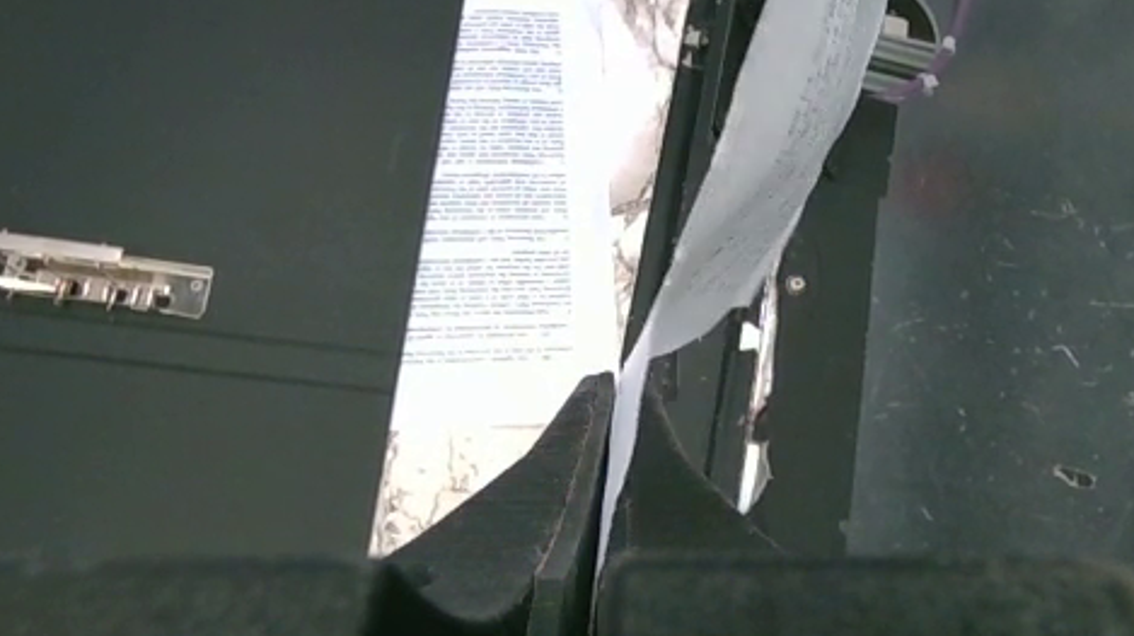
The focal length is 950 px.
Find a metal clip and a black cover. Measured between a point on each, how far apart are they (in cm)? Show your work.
Metal clip: at (42, 267), depth: about 48.4 cm
Black cover: at (221, 107), depth: about 52.9 cm
Gap across the image: about 11.6 cm
Depth gap = 52.9 - 48.4 = 4.5 cm
Total distance = sqrt(gap across the image^2 + depth gap^2) = sqrt(11.6^2 + 4.5^2) = 12.4 cm
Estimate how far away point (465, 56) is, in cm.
56.7
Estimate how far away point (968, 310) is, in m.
0.573
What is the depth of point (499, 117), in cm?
55.8
